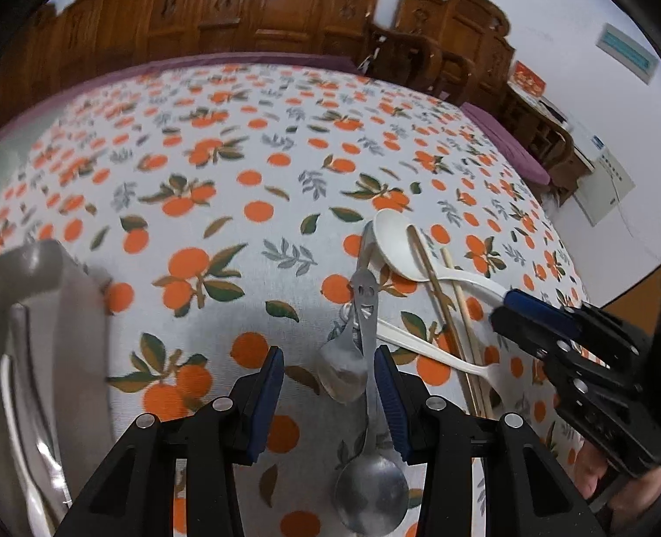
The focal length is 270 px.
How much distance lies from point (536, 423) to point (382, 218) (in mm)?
221

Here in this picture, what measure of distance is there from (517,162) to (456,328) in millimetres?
899

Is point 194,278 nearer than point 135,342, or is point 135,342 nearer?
point 135,342

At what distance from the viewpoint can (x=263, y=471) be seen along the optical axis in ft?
0.35

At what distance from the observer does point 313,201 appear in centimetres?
20.9

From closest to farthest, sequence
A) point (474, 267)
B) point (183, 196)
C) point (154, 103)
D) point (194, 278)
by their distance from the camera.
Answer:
point (194, 278), point (183, 196), point (474, 267), point (154, 103)

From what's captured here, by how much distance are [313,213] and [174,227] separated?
0.343ft

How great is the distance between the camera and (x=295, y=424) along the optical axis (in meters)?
0.12

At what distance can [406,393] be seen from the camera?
3.29 inches

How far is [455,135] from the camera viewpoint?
1.270ft

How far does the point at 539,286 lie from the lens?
0.783 ft

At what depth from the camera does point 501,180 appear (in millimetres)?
350

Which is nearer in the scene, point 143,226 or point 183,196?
point 143,226

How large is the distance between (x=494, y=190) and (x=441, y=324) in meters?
0.26

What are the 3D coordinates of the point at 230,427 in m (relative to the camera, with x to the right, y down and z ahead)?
(-0.031, 0.048, 0.068)

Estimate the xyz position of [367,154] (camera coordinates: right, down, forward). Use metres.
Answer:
(0.039, -0.123, 0.268)

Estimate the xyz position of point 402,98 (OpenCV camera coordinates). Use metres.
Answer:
(0.133, -0.322, 0.420)

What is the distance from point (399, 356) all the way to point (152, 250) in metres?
0.18

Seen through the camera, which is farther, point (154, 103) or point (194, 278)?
point (154, 103)

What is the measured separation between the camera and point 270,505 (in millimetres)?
95

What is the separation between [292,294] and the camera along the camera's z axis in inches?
6.43

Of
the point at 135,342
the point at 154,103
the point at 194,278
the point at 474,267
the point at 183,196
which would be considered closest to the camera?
the point at 135,342

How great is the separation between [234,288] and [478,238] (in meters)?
0.23
